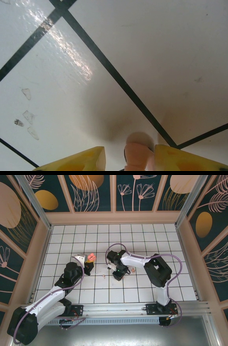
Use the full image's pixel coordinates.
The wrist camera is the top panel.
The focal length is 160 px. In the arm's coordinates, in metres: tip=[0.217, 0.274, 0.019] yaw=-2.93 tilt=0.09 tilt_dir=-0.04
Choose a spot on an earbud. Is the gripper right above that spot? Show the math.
Earbud: pixel (136, 163)
Where the gripper would land: (129, 153)
Gap right in the image ~ 0.004 m
Gap up in the image ~ -0.004 m
Image right, in the arm's axes = (cos(yaw), sin(yaw)) = (cos(-2.93), sin(-2.93)) = (-0.978, -0.210)
Image up, in the arm's axes = (-sin(yaw), cos(yaw)) = (0.210, -0.978)
Move = gap right * image right + gap up * image up = 0.004 * (-0.978, -0.210) + (-0.004) * (0.210, -0.978) = (-0.005, 0.003) m
Goal = tip + move = (0.217, 0.274) + (-0.005, 0.003) = (0.212, 0.277) m
Distance to move = sqrt((-0.005)**2 + 0.003**2) = 0.006 m
Lined up (within 0.02 m)? 0.006 < 0.02, so yes
